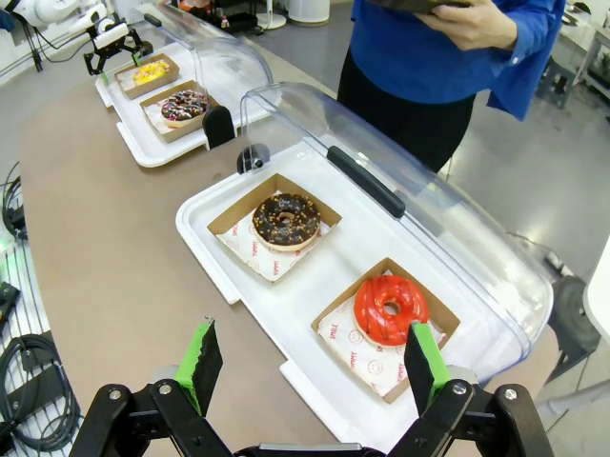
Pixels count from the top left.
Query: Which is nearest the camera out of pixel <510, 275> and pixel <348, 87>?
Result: pixel <510, 275>
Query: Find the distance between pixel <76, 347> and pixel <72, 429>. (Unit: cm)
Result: 20.8 cm
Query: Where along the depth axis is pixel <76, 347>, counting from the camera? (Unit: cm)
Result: 38.4 cm
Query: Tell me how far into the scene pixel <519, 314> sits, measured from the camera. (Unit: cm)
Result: 25.5 cm
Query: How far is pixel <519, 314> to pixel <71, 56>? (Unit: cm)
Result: 347.4 cm
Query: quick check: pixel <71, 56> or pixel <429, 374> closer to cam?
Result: pixel <429, 374>
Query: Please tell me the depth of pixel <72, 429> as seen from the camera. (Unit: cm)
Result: 43.0 cm
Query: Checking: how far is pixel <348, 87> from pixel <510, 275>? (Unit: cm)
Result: 62.7 cm
